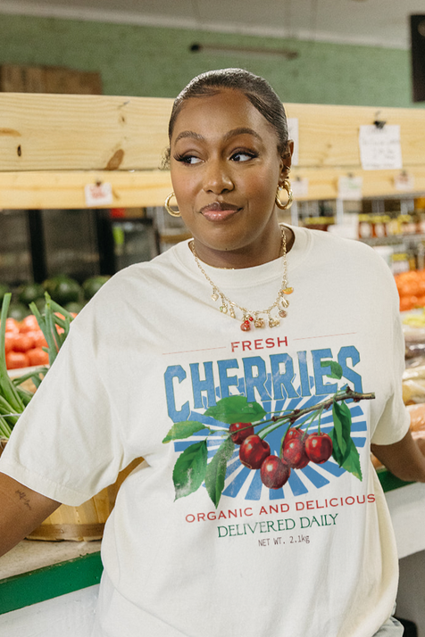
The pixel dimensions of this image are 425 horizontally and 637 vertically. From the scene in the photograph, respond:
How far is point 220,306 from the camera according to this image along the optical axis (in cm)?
149

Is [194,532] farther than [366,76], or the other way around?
[366,76]

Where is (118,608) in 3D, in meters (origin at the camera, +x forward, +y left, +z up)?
(1.45, 0.16, -0.49)

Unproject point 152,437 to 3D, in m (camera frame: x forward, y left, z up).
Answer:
(1.40, 0.10, -0.19)

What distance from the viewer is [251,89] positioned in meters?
1.48

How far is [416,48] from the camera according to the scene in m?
7.58

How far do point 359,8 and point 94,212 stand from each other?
13.8ft

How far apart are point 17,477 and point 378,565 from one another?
0.64 m

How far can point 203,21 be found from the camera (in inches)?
363

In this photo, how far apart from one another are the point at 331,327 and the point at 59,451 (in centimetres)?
50

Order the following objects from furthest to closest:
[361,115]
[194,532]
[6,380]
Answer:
[361,115] → [6,380] → [194,532]

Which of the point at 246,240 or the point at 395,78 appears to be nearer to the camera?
the point at 246,240

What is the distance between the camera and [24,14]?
803 centimetres

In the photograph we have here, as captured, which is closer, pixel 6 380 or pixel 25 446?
pixel 25 446

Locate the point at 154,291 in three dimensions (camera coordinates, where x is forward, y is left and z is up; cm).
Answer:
(150, 10, 5)

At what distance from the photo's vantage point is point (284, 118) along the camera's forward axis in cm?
158

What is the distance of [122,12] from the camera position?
8538mm

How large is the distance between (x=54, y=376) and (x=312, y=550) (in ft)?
1.66

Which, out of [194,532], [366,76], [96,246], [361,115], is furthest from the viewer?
[366,76]

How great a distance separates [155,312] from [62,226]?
6202mm

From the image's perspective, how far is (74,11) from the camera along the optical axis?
8284mm

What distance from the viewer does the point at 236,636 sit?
1373mm

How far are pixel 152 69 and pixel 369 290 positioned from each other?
7.75m
